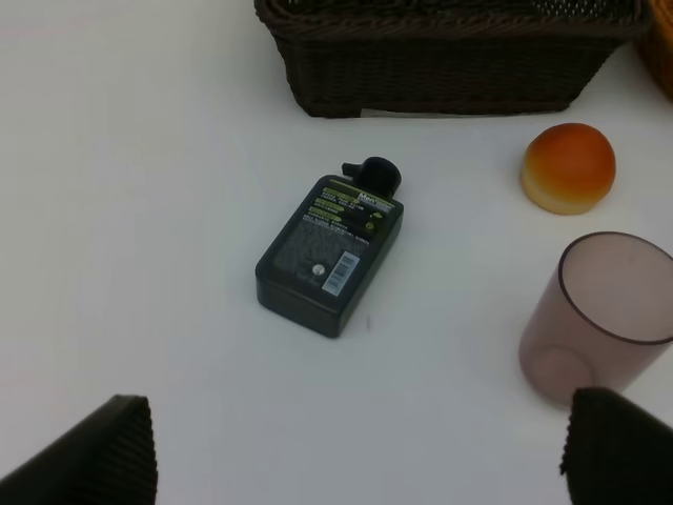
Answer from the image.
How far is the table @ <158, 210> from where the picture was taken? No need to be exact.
Maybe 0.46 meters.
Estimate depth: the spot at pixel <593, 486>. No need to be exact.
It's roughly 0.11 meters from the lens.
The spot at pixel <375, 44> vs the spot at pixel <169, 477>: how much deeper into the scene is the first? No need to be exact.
Roughly 0.10 meters farther from the camera.
